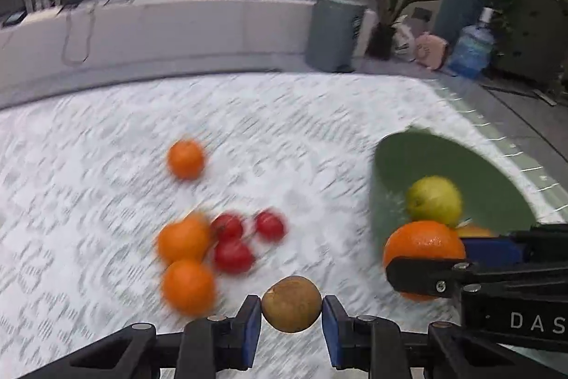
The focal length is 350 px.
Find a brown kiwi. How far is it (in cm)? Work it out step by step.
Position in the image: (291, 305)
Opposite edges: (271, 325), (313, 283)
Apparent span = sqrt((313 - 271)^2 + (325 - 283)^2) = 59 px
Physical span ≈ 2.6 cm
Distance from the camera = focal length * physical span / apparent span = 350 * 2.6 / 59 = 15.4 cm
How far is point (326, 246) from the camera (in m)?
0.33
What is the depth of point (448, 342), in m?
0.09
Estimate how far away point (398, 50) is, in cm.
200.8
